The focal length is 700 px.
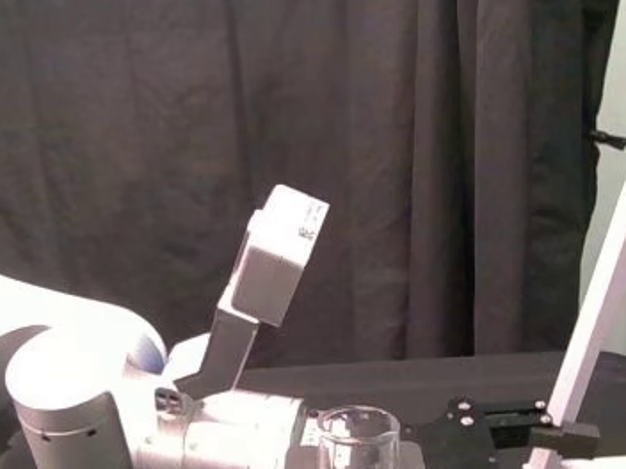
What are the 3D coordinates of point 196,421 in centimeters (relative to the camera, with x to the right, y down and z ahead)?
(-5.7, 9.1, 34.3)

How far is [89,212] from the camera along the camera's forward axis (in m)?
1.27

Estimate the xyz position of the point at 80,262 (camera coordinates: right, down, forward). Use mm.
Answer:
(-430, 51, 1297)

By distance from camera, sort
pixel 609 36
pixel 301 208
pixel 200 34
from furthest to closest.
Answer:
pixel 200 34
pixel 609 36
pixel 301 208

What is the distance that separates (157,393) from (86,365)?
4.2cm

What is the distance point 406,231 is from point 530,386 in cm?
45.6

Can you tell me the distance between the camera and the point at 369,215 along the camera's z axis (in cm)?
113.3

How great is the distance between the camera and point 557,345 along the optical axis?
0.90m

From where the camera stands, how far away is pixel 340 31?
1116 mm

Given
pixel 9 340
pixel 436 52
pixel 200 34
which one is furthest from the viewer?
pixel 200 34

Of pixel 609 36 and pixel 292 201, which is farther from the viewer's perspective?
pixel 609 36

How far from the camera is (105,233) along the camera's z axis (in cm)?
127.4

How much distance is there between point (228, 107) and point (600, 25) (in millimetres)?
594

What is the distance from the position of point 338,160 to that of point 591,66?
1.358 feet

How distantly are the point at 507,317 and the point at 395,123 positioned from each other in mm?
351

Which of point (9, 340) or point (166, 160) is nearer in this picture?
point (9, 340)

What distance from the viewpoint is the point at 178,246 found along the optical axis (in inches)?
49.46

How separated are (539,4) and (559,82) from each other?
9.5cm

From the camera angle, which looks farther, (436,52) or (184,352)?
(436,52)

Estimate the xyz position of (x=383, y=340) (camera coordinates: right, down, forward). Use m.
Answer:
(0.116, 0.174, 1.161)

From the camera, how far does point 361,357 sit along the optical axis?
3.966ft

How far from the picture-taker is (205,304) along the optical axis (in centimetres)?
127.6

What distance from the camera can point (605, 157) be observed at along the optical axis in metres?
1.23
